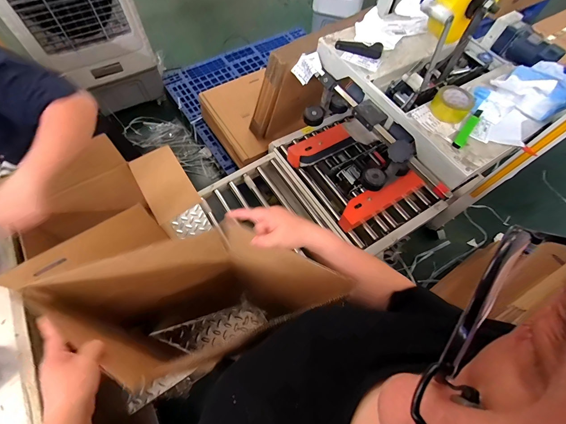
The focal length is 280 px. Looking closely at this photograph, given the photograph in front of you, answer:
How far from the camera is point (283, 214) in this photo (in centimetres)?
50.6

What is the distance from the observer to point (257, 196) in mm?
1250

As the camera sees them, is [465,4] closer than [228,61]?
Yes

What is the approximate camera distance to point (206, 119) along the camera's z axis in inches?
68.49

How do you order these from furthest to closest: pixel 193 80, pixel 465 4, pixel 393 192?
pixel 193 80, pixel 393 192, pixel 465 4

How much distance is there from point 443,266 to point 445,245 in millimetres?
120

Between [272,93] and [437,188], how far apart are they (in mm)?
794

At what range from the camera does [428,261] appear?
1.571m

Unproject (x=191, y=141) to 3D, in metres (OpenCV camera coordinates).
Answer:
(-0.636, -0.493, 1.920)

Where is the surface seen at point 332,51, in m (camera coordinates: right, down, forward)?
(0.171, -0.556, 0.955)

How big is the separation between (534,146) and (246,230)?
2.876 feet

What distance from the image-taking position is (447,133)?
2.615 ft

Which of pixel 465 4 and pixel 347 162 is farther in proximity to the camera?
pixel 347 162

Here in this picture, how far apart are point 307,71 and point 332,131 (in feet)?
0.912

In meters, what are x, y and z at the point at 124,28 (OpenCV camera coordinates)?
(-0.851, -0.987, 1.480)

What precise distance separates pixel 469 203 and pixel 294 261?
1.021 metres

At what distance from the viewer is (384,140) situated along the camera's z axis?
0.870 metres

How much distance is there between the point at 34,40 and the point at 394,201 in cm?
184.2

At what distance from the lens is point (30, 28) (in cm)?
126.1

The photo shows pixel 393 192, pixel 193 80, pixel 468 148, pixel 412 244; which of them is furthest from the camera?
pixel 193 80

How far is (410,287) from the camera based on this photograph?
18.27 inches

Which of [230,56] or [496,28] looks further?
[230,56]

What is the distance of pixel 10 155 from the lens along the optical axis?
61.6 cm
